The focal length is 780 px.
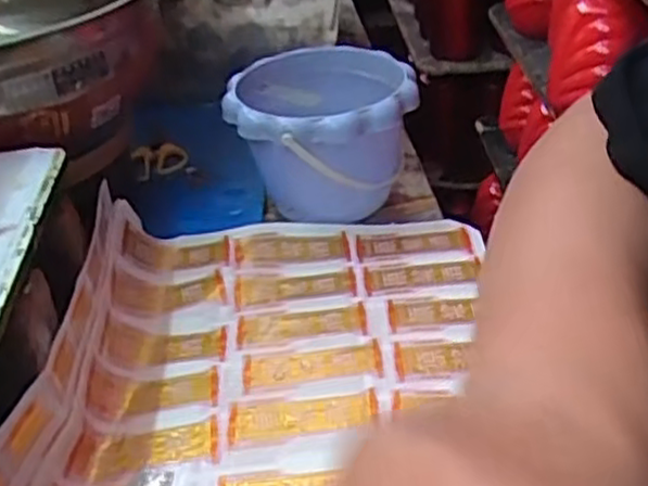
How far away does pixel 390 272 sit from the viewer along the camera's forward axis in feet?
2.056

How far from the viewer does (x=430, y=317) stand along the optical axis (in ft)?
1.869

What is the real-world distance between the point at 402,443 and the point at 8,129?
449 millimetres

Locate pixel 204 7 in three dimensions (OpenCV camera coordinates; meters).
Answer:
(-0.138, -0.273, 0.909)

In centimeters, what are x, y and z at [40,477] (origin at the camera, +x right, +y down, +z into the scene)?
(-15.6, 12.9, 43.4)

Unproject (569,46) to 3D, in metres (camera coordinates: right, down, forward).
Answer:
(0.244, -0.196, 0.770)

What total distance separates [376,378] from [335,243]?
17.5 centimetres

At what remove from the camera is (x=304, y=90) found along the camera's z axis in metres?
0.732

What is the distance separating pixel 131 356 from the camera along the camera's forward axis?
0.553 metres

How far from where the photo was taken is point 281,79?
0.737m

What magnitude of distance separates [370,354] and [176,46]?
20.43 inches

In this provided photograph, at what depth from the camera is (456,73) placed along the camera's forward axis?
54.31 inches

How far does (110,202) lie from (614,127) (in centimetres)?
39.6

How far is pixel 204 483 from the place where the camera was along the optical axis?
457 mm

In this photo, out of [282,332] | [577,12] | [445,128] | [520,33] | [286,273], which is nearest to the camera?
[282,332]

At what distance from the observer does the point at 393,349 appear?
0.539 m

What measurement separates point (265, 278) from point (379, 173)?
0.137 metres

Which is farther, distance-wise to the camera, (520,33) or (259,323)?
(520,33)

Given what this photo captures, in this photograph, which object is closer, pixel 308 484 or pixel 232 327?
pixel 308 484

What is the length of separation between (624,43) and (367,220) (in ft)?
0.985

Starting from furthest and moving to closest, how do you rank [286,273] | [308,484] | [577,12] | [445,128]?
[445,128], [577,12], [286,273], [308,484]

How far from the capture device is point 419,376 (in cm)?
51.3

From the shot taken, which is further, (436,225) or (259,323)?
(436,225)
